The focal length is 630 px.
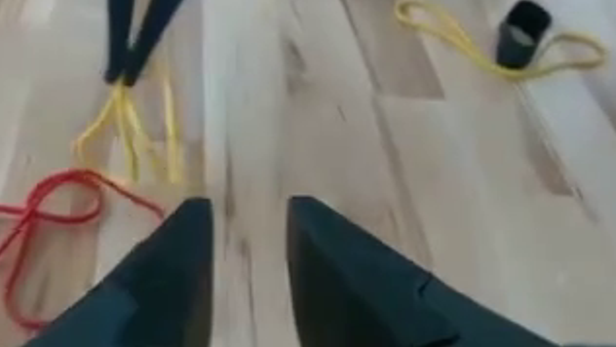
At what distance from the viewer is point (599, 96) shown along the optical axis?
0.385 metres

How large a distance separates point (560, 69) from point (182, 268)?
36.8 cm

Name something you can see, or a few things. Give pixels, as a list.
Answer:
- red rubber band (30, 221)
- yellow rubber band (139, 129)

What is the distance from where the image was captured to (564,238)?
0.307 m

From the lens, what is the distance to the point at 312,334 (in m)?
0.092

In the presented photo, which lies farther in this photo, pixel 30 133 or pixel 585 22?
pixel 585 22

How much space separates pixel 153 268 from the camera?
76mm

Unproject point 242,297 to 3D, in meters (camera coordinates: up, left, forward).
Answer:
(-0.048, 0.026, 0.251)

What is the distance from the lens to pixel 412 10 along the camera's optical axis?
41.1 cm

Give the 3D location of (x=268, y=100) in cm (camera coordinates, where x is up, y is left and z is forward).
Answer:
(3.8, 2.2, 32.9)

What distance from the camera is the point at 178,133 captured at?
300mm

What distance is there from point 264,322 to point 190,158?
8.6cm

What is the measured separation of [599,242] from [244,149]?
16.4 centimetres

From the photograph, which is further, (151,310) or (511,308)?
(511,308)

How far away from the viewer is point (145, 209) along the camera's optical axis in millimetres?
267

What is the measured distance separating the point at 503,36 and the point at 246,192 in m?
0.197

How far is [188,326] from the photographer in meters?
0.065

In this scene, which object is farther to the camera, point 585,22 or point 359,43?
point 585,22
